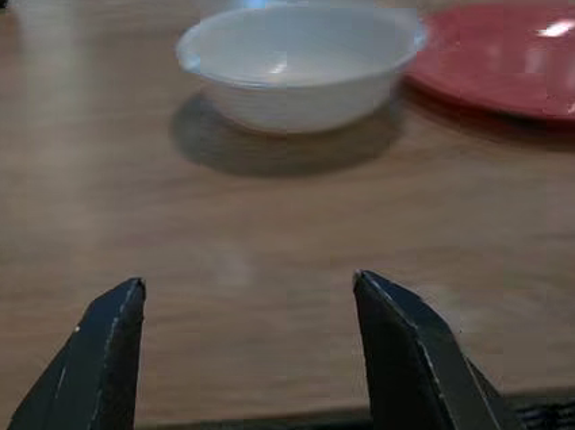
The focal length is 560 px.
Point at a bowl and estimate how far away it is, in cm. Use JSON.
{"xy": [313, 65], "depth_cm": 39.5}
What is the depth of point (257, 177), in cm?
31.0
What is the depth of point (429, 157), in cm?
30.9
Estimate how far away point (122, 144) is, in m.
0.358
